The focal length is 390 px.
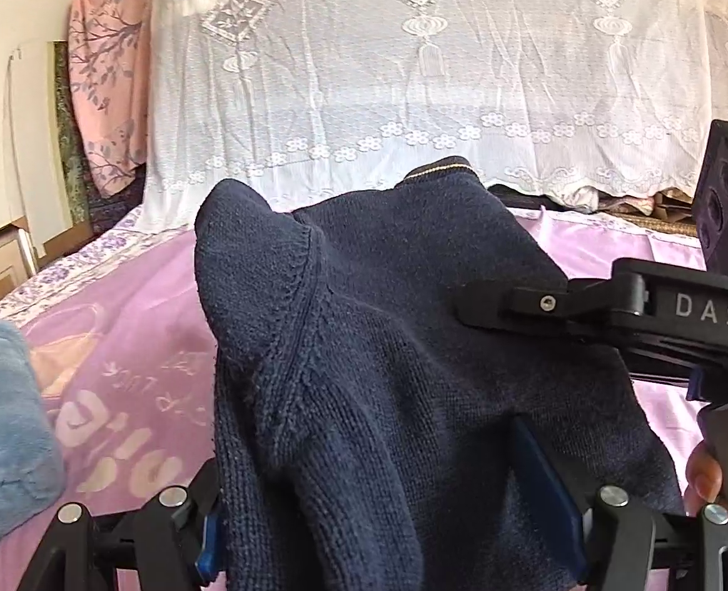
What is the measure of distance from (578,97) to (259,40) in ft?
2.486

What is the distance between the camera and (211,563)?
6.1 cm

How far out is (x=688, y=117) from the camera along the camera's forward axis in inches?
22.83

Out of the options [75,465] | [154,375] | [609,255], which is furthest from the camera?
[609,255]

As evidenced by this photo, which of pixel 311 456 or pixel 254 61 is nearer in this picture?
pixel 311 456

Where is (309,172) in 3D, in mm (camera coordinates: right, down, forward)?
(-130, -286, 864)

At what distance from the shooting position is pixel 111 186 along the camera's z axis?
1.183 metres

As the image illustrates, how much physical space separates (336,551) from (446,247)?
131 millimetres

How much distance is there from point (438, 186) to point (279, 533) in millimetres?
182

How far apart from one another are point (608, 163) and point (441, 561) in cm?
91.4

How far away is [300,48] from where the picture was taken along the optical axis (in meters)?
0.766

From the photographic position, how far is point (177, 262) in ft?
1.925

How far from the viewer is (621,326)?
8.2cm

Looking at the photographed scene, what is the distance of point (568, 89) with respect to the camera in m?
0.694

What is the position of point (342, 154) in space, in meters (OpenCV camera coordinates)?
(-0.053, -0.324, 0.846)

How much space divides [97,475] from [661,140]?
108.9cm

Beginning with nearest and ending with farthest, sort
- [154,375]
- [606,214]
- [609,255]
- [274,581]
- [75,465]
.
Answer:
[274,581] → [75,465] → [154,375] → [609,255] → [606,214]

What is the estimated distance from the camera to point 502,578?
0.079m

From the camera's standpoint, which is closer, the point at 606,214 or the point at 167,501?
the point at 167,501

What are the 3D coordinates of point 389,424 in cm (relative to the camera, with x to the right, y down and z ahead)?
(0.7, 3.6, 10.3)

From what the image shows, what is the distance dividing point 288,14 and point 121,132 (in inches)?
30.55

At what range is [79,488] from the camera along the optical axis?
0.193m

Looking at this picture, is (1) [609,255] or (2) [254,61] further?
(2) [254,61]
